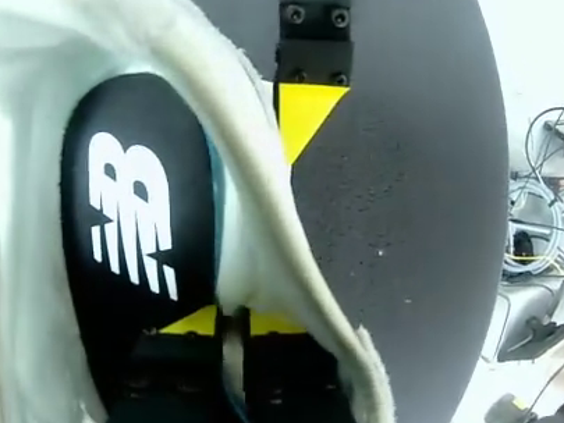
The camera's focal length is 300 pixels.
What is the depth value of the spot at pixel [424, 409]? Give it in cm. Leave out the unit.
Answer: 14.4
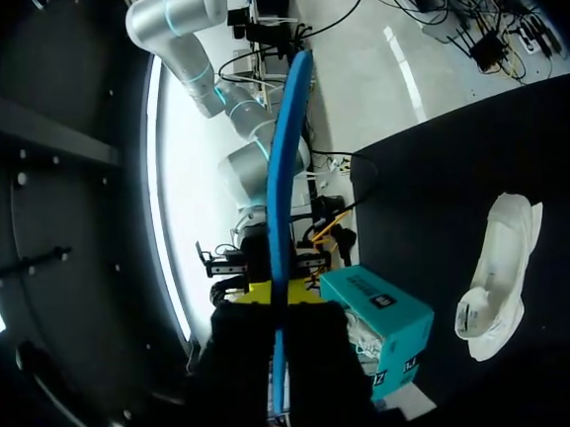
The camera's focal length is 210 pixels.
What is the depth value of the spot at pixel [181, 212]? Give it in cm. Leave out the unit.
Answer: 297.2
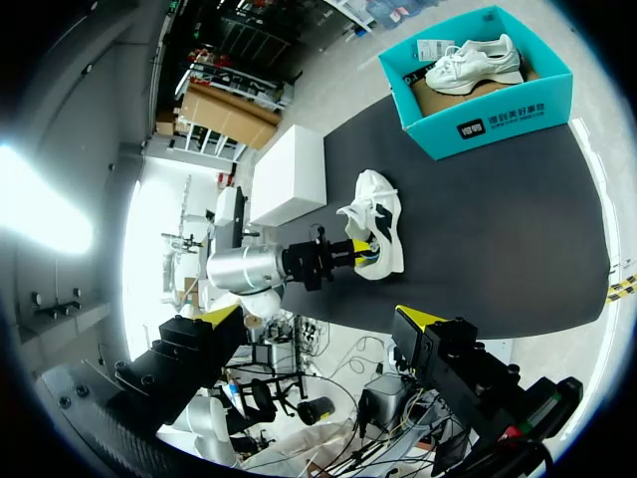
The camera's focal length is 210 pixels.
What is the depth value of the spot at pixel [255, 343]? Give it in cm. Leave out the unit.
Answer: 182.7
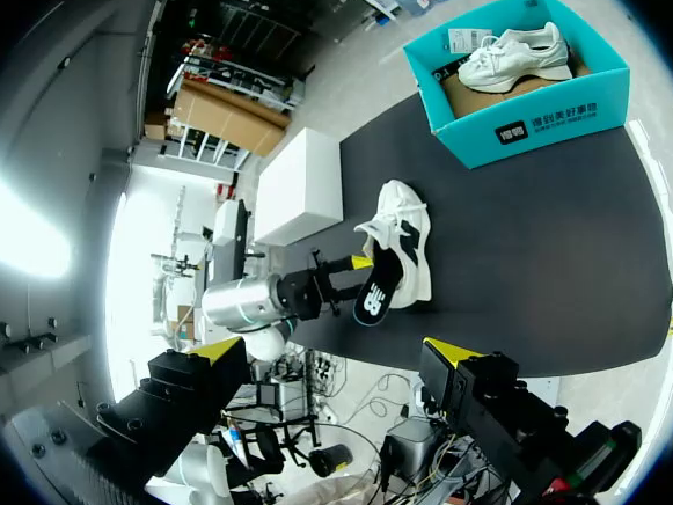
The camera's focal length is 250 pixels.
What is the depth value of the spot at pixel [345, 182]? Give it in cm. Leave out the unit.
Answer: 75.4
